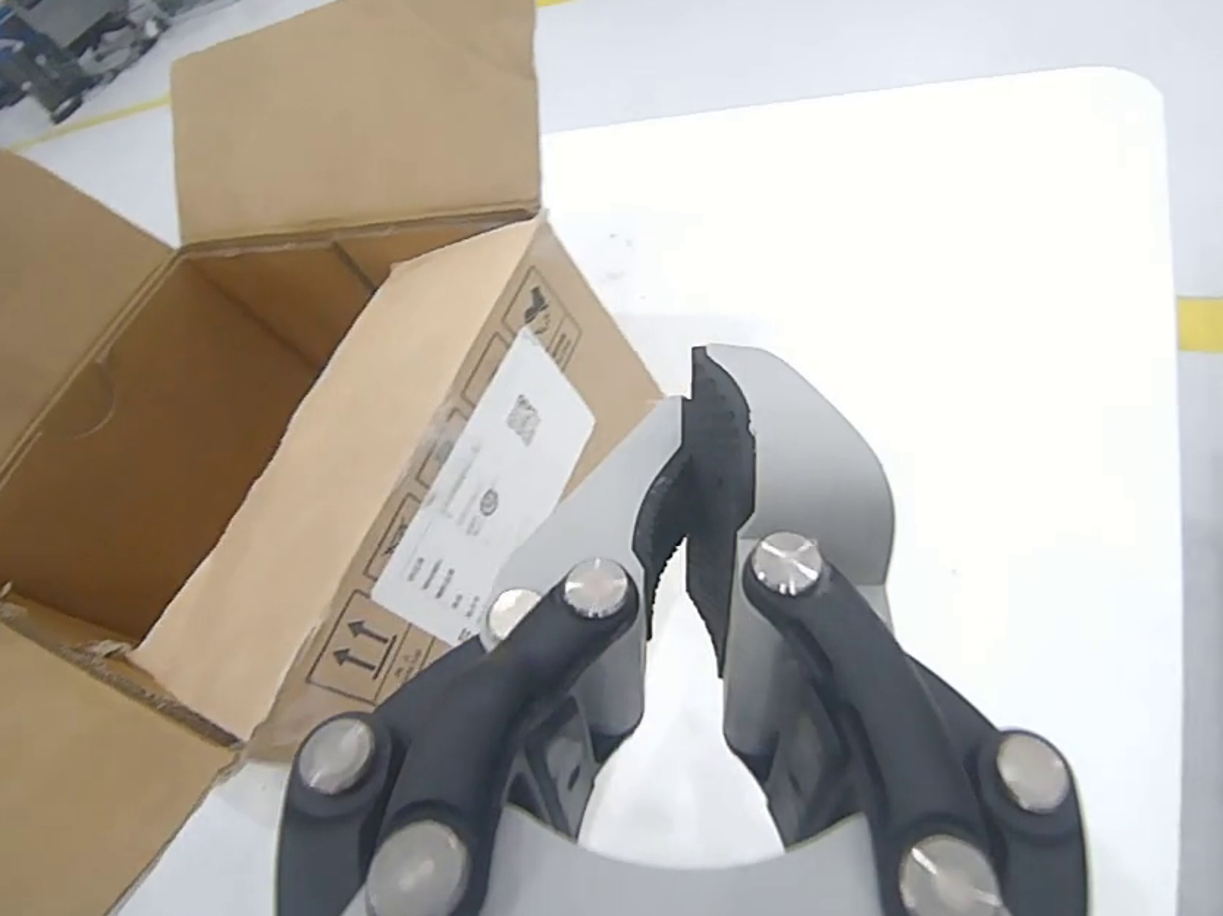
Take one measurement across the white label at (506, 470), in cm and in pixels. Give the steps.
Actual size ~ 12.6 cm
Opposite edges: (418, 627), (562, 373)
Size in pixels = sqrt((562 - 418)**2 + (627 - 373)**2) = 292 px
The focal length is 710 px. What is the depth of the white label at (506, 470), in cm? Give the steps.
Depth = focal length * actual size / size in pixels = 710 * 12.6 / 292 = 30.6 cm
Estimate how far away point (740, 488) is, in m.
0.106
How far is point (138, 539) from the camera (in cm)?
44.1
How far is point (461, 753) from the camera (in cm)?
6.4
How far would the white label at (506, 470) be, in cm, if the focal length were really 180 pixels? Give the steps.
Depth = focal length * actual size / size in pixels = 180 * 12.6 / 292 = 7.8 cm
